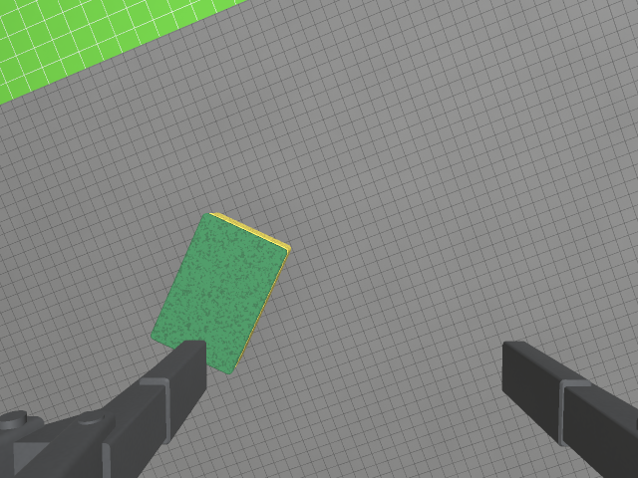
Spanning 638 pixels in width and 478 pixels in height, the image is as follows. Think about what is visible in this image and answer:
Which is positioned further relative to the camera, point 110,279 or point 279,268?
point 110,279

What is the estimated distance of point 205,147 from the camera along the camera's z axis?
32.8 cm

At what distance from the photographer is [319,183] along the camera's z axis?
32.7cm

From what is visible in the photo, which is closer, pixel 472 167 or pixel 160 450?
pixel 472 167

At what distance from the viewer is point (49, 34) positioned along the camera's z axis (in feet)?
3.040

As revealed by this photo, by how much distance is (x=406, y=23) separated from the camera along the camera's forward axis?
31.5 cm

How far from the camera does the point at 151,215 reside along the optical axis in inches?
13.15

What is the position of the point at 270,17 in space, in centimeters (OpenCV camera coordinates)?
(-3.7, -17.0, 31.9)

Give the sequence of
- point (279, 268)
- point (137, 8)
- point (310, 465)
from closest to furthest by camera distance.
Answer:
1. point (279, 268)
2. point (310, 465)
3. point (137, 8)

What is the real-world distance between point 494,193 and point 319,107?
0.152 meters

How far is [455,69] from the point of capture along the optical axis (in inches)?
12.44

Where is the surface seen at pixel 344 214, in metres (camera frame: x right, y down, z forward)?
(0.020, -0.019, 0.328)

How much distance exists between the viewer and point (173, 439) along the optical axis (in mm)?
347

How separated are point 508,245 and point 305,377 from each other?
0.634ft

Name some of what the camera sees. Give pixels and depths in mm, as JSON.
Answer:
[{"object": "sponge", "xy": [221, 289], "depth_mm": 302}]

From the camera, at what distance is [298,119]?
324 millimetres

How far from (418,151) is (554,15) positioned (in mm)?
141

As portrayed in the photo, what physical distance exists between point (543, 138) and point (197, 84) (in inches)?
10.65
